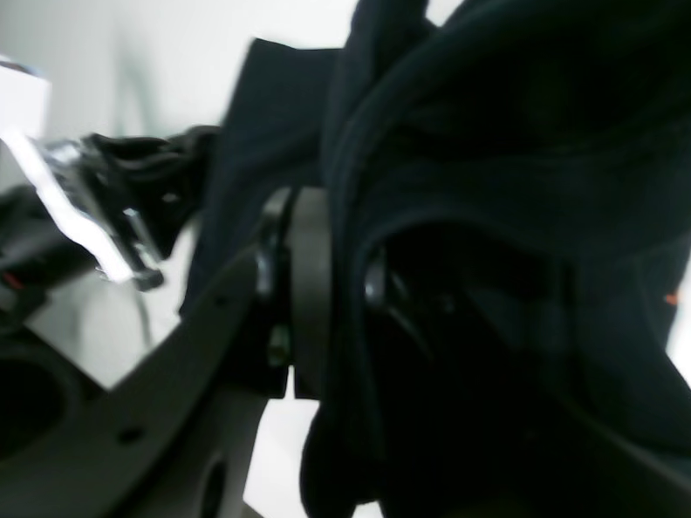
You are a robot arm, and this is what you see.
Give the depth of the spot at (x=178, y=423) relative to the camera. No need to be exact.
Approximately 0.06 metres.

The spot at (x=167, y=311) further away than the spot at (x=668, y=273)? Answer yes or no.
yes

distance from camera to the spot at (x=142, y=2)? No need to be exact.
0.37 metres or so.

